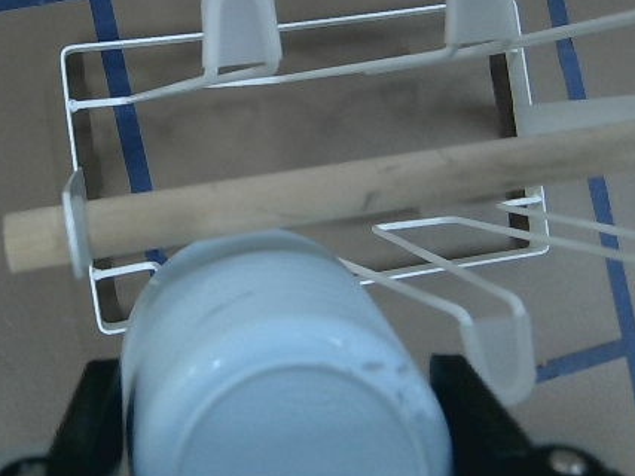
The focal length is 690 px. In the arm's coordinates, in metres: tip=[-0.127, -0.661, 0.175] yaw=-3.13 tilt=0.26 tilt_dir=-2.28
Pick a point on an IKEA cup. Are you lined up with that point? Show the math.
IKEA cup: at (280, 378)
Spot straight below the gripper: (273, 387)
Offset right in the image ≈ -0.007 m
Offset up in the image ≈ 0.010 m
Image right, in the arm's axes = (cos(yaw), sin(yaw)) = (cos(-3.13), sin(-3.13)) = (-1.000, -0.012)
Image up, in the arm's axes = (-sin(yaw), cos(yaw)) = (0.012, -1.000)
Move = offset right × image right + offset up × image up = -0.007 × (-1.000, -0.012) + 0.010 × (0.012, -1.000) = (0.007, -0.010) m
Target = tip + move = (-0.127, -0.661) + (0.007, -0.010) = (-0.120, -0.671) m
Distance to move = √(0.007² + (-0.010)²) = 0.012 m
Lined up (within 0.02 m)? 0.012 < 0.02, so yes
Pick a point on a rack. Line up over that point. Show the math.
Rack: at (265, 27)
Spot straight below the gripper: (273, 387)
Offset right in the image ≈ 0.003 m
Offset up in the image ≈ 0.088 m
Image right, in the arm's axes = (cos(yaw), sin(yaw)) = (cos(-3.13), sin(-3.13)) = (-1.000, -0.012)
Image up, in the arm's axes = (-sin(yaw), cos(yaw)) = (0.012, -1.000)
Move = offset right × image right + offset up × image up = 0.003 × (-1.000, -0.012) + 0.088 × (0.012, -1.000) = (-0.002, -0.088) m
Target = tip + move = (-0.127, -0.661) + (-0.002, -0.088) = (-0.129, -0.749) m
Distance to move = √((-0.002)² + (-0.088)²) = 0.088 m
Lined up before moving (within 0.02 m)? 0.088 ≥ 0.02, so no
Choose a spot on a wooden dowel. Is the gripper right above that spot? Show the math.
Wooden dowel: at (339, 191)
Spot straight below the gripper: (273, 387)
Offset right in the image ≈ 0.017 m
Offset up in the image ≈ 0.045 m
Image right, in the arm's axes = (cos(yaw), sin(yaw)) = (cos(-3.13), sin(-3.13)) = (-1.000, -0.012)
Image up, in the arm's axes = (-sin(yaw), cos(yaw)) = (0.012, -1.000)
Move = offset right × image right + offset up × image up = 0.017 × (-1.000, -0.012) + 0.045 × (0.012, -1.000) = (-0.016, -0.045) m
Target = tip + move = (-0.127, -0.661) + (-0.016, -0.045) = (-0.143, -0.706) m
Distance to move = √((-0.016)² + (-0.045)²) = 0.048 m
Lined up (within 0.02 m)? 0.048 ≥ 0.02, so no
